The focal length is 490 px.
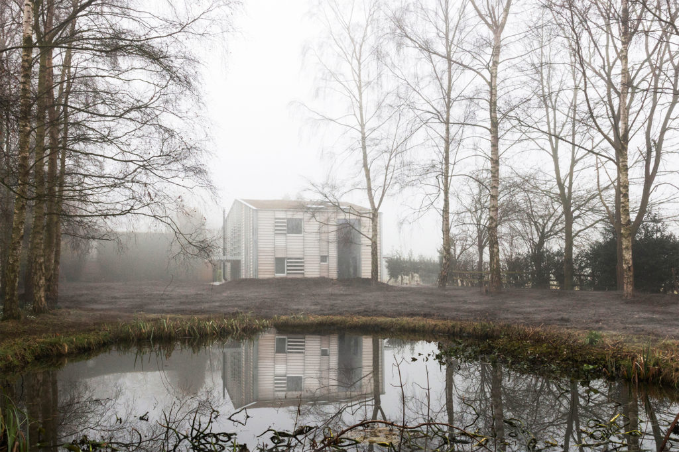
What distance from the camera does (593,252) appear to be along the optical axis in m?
15.8

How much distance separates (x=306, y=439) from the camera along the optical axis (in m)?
4.20

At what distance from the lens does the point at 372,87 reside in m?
20.1

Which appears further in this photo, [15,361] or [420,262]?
[420,262]

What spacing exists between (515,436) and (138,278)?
28.4 metres

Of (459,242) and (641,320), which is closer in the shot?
(641,320)

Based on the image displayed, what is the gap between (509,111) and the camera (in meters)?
9.93

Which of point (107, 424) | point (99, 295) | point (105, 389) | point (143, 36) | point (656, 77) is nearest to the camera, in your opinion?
point (107, 424)

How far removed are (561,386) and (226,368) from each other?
15.3ft

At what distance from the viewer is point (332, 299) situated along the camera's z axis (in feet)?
52.8

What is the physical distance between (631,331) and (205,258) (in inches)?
318

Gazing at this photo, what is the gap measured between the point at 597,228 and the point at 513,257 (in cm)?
309

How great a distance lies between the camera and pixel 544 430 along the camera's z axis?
4.50 m

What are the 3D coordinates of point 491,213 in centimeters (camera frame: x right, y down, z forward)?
(448, -36, 1438)

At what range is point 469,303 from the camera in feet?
43.8

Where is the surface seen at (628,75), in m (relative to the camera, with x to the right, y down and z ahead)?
(7.33, -3.80, 12.31)

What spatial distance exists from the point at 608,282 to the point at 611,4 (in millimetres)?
8876

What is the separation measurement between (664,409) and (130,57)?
9886 millimetres

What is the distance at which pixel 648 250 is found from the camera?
1384 cm

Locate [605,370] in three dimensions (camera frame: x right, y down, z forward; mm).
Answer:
(3541, 1927, 6465)

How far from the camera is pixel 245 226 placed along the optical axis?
85.6 ft

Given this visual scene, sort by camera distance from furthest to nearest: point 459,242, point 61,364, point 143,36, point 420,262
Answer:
point 420,262, point 459,242, point 143,36, point 61,364

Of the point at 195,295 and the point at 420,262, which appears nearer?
the point at 195,295
